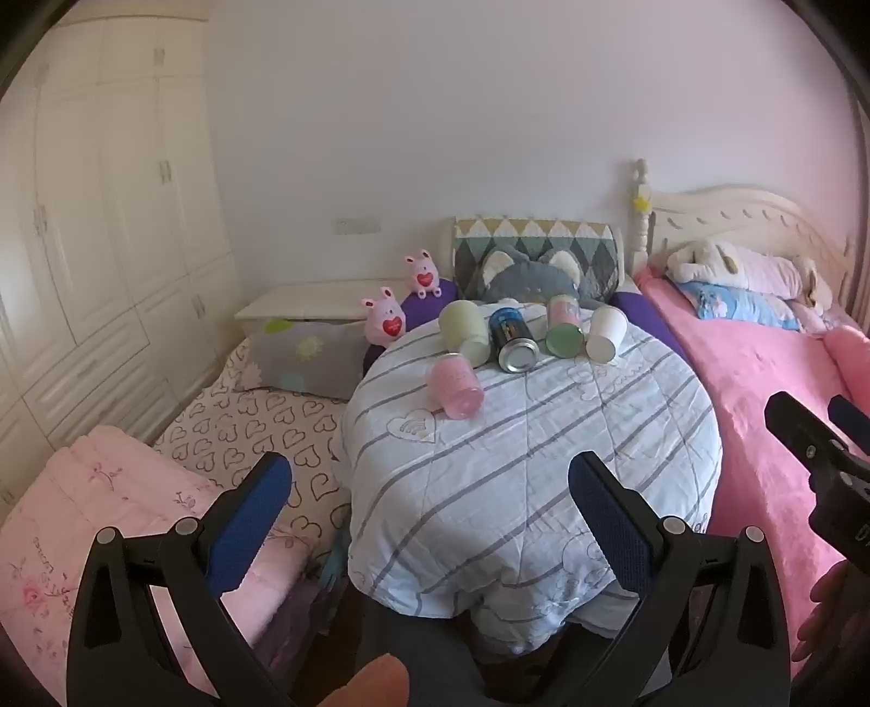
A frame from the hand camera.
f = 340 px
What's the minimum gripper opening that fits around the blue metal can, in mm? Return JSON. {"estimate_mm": 62}
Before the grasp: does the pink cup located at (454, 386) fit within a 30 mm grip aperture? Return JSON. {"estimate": false}
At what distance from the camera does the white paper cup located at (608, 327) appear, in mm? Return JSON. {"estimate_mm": 498}
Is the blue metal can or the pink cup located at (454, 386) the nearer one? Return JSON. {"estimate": "pink cup"}
